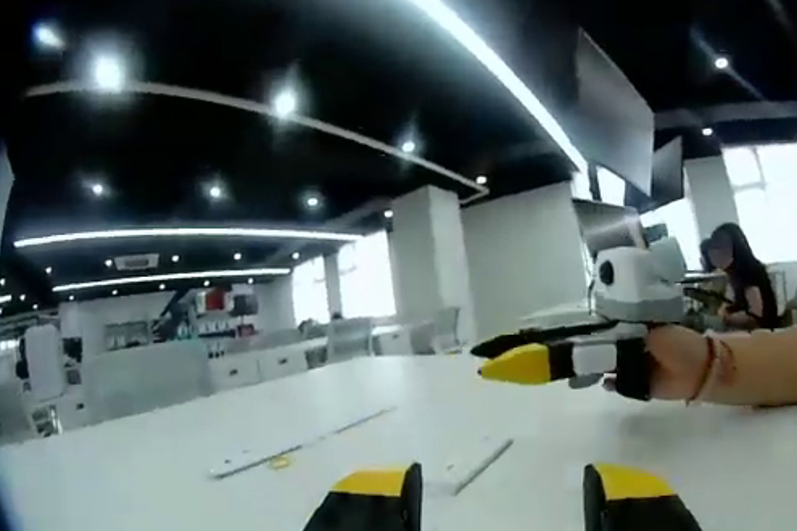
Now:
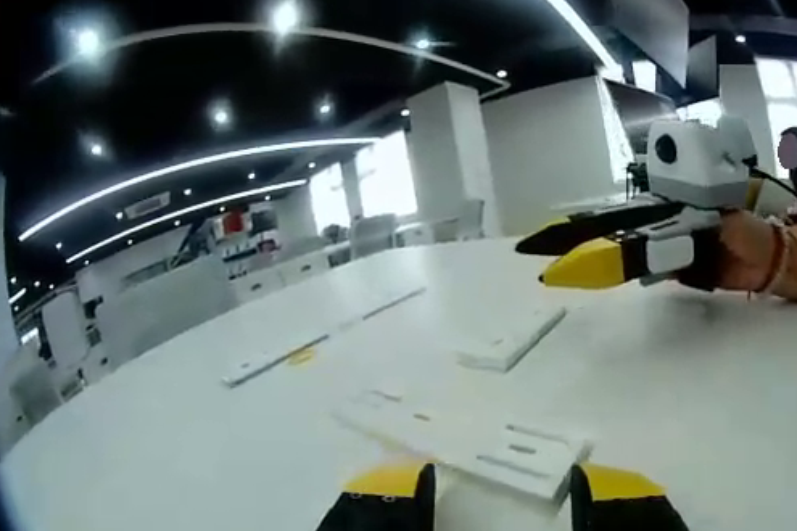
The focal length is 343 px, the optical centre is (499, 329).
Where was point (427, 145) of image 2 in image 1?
[407, 247]
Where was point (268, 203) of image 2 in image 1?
[250, 287]
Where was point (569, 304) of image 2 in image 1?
[518, 432]
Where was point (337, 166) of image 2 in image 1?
[320, 259]
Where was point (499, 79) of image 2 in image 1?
[479, 185]
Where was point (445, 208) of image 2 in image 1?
[422, 312]
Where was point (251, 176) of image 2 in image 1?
[238, 256]
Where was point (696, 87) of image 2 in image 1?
[661, 191]
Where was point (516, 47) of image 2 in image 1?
[494, 152]
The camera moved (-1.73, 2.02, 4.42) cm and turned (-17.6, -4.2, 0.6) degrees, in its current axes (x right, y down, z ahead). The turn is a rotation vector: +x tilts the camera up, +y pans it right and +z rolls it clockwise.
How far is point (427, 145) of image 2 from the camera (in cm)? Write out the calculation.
Match in image 1: (407, 247)
Lens distortion: too large to triangulate
Depth ≈ 385.6 cm
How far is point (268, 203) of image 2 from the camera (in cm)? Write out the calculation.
Match in image 1: (250, 287)
Lens distortion: too large to triangulate
Depth ≈ 511.2 cm
